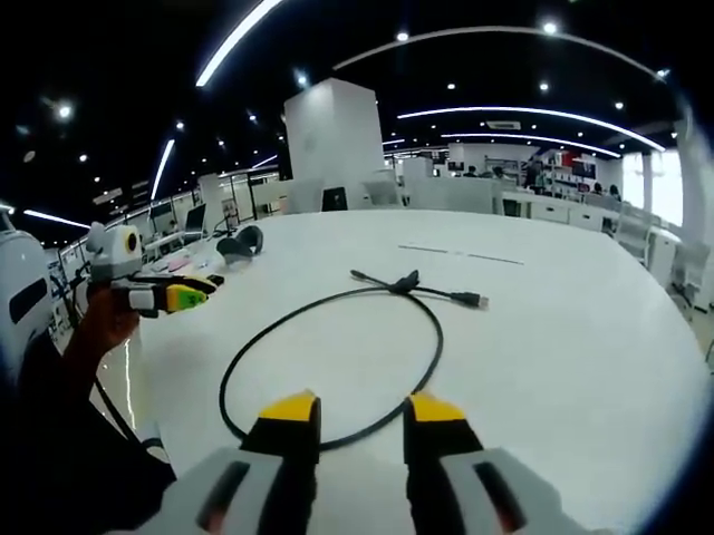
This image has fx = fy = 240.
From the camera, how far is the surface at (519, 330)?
Roughly 22.1 cm

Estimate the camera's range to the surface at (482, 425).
Roughly 13.4 cm

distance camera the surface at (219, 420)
Roughly 15.7 cm

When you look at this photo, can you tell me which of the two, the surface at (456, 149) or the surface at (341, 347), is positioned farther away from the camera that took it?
The surface at (456, 149)

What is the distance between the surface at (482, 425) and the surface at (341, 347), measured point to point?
Roughly 16.3 cm

